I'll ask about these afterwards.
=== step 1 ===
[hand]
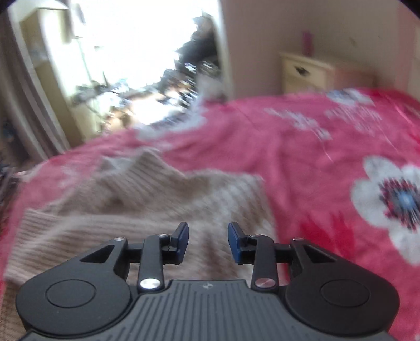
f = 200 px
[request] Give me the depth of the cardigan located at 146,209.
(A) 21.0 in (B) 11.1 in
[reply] (B) 11.1 in
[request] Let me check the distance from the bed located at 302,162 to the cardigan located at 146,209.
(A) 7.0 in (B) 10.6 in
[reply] (B) 10.6 in
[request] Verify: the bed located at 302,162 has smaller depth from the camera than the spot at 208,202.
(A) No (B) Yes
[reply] (A) No
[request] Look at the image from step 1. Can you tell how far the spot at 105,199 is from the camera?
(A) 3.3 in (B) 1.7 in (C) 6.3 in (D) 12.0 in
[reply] (D) 12.0 in
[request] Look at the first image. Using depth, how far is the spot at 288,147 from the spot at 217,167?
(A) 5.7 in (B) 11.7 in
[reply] (A) 5.7 in
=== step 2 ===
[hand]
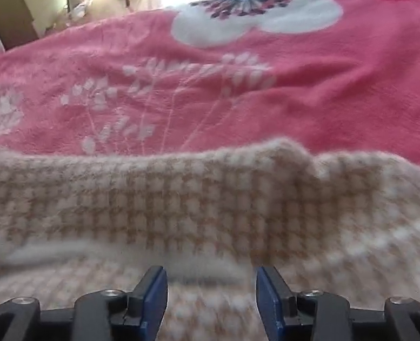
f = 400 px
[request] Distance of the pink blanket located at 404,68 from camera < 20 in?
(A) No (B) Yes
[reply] (B) Yes
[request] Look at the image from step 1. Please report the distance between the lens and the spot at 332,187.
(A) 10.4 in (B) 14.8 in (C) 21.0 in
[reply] (A) 10.4 in
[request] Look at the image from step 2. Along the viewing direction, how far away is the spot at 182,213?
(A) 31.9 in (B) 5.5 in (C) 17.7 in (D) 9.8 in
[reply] (D) 9.8 in
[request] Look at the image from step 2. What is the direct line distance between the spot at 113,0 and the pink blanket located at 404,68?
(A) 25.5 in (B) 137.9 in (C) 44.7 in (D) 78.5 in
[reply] (D) 78.5 in
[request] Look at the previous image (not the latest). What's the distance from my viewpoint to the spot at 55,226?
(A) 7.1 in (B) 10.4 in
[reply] (B) 10.4 in
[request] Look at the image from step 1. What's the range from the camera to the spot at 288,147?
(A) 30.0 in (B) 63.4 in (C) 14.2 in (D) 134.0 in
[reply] (C) 14.2 in
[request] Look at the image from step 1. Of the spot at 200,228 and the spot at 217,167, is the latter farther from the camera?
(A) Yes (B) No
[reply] (A) Yes
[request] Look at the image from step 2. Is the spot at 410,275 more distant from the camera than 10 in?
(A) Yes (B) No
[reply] (B) No
